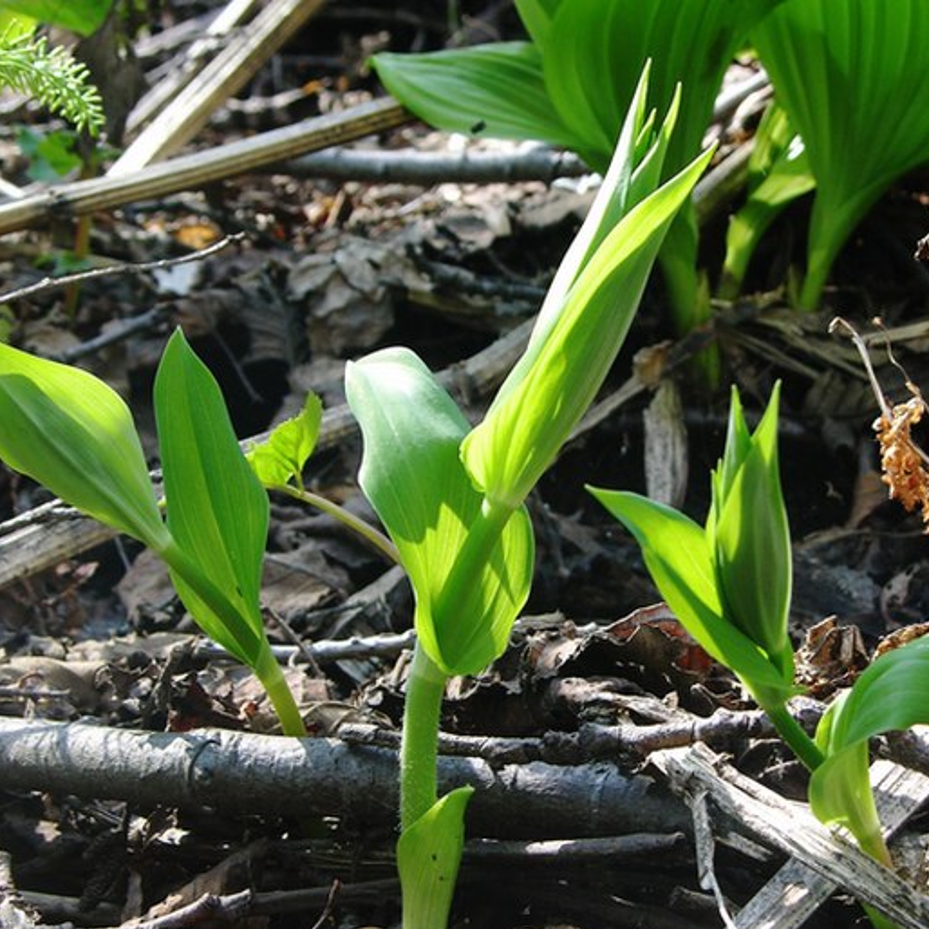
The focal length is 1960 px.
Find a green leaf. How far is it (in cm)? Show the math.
Location: (572, 349)
Edge pixels: (488, 494), (702, 154)
Size in the image = √((702 - 488)² + (494 - 154)²) = 402 px
True size ≈ 8.5 cm
Depth = focal length × true size / size in the image = 1960 × 8.5 / 402 = 41.4 cm
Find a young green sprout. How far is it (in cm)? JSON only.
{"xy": [490, 481], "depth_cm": 42.9}
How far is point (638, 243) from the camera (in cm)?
40.3
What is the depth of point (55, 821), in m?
0.537
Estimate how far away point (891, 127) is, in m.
0.689
